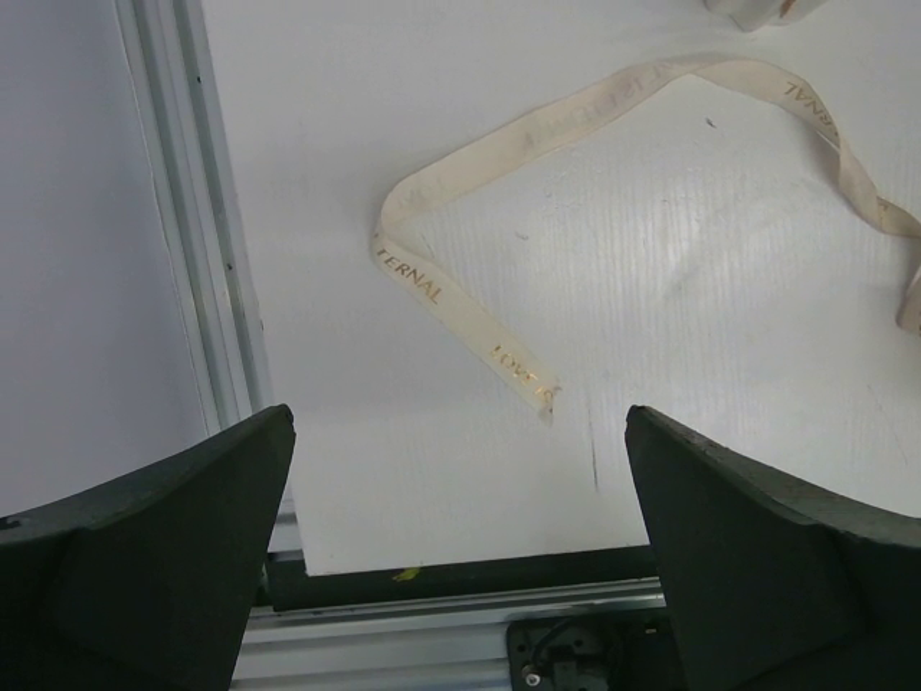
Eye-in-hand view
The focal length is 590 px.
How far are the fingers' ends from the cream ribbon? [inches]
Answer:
about 10.0 inches
